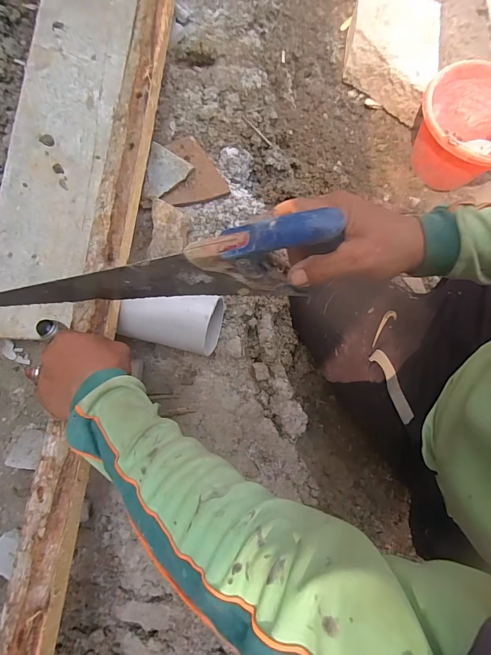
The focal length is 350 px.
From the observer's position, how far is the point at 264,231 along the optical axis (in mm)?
300

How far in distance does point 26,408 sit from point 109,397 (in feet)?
0.941

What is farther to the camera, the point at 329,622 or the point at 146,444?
the point at 146,444

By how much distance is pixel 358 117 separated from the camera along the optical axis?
2.989 ft

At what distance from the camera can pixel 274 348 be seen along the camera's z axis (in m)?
0.557

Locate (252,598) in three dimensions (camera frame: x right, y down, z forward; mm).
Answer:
(4, 168, 209)

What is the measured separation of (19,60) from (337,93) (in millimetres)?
693

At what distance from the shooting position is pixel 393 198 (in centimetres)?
85.2

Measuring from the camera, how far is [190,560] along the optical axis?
0.235 metres

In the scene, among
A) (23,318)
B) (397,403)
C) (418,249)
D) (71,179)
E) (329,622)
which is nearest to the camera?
(329,622)

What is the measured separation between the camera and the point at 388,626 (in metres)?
0.160

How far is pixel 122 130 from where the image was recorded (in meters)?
0.538

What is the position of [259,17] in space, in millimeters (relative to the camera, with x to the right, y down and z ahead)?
(27, -603, 718)

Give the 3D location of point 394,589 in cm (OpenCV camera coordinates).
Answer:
(7.5, 13.3, 17.0)

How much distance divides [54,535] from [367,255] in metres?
0.408

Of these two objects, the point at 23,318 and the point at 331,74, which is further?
the point at 331,74

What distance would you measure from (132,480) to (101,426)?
68 mm

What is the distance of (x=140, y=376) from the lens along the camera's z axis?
0.567 m

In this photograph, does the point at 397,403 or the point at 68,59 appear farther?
the point at 68,59

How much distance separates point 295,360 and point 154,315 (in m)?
0.301

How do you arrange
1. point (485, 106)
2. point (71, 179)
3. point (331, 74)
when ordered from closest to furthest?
point (71, 179) < point (485, 106) < point (331, 74)

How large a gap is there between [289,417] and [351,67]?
87.2cm

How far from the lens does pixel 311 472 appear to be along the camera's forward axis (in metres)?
0.547
